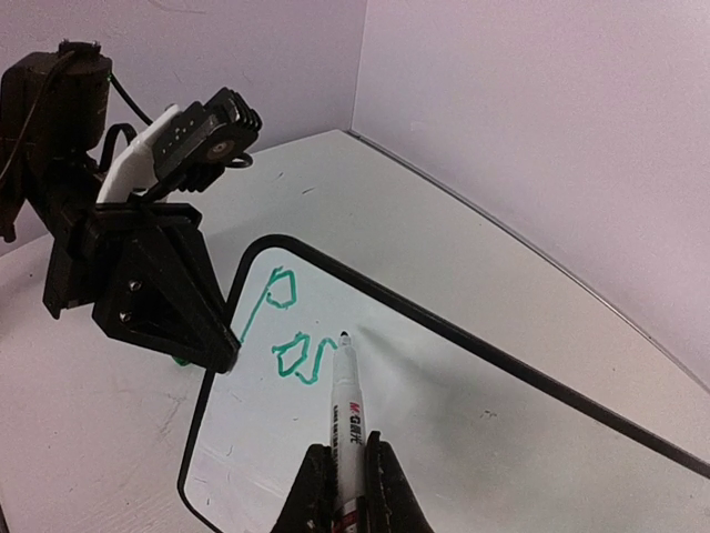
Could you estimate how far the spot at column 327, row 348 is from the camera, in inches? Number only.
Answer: 6.0
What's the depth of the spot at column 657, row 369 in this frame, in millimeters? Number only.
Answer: 377
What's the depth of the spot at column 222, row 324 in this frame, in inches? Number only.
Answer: 6.9
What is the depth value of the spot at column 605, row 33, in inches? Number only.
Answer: 13.6
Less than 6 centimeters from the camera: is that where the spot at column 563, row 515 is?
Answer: no
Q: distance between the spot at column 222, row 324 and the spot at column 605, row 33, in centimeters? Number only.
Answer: 53.4
